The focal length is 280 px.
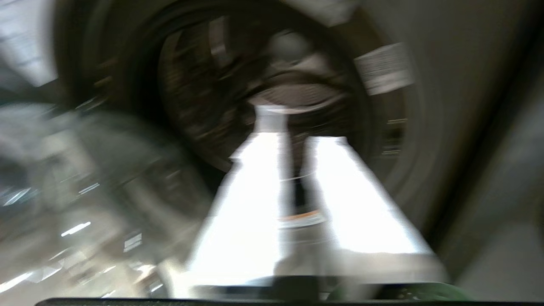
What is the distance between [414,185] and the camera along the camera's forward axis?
1.510 ft

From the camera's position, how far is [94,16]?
1.180 ft

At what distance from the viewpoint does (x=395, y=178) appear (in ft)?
1.534

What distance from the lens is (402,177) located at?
1.503 ft

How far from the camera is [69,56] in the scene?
1.297 feet
